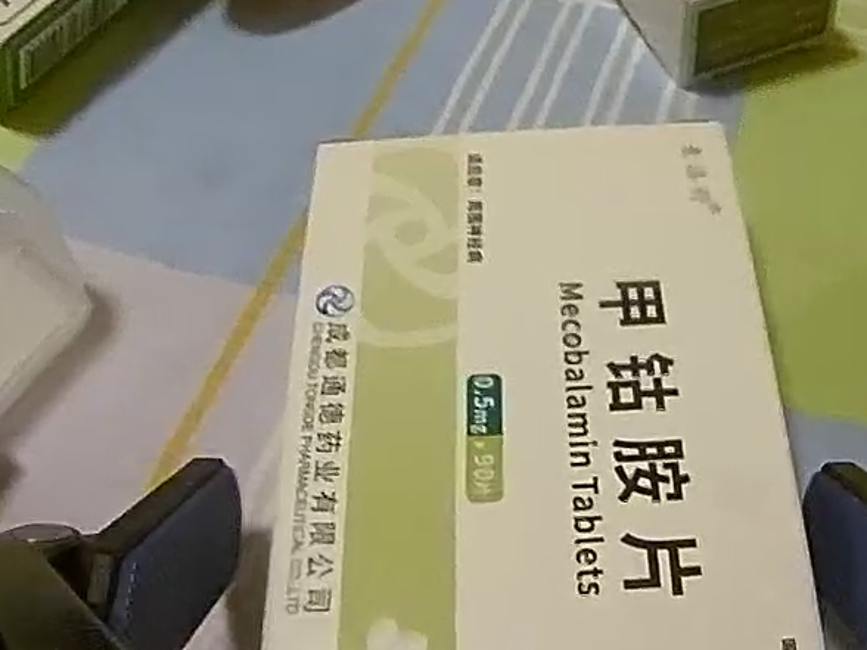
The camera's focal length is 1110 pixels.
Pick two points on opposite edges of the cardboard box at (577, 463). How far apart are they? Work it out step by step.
True size ≈ 6.3 cm
Edges: (283, 455), (791, 469)
Size in pixels = √((791 - 283)² + (469 - 455)²) = 508 px
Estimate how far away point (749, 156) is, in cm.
21.9
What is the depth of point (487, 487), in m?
0.130
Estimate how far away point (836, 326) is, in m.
0.190
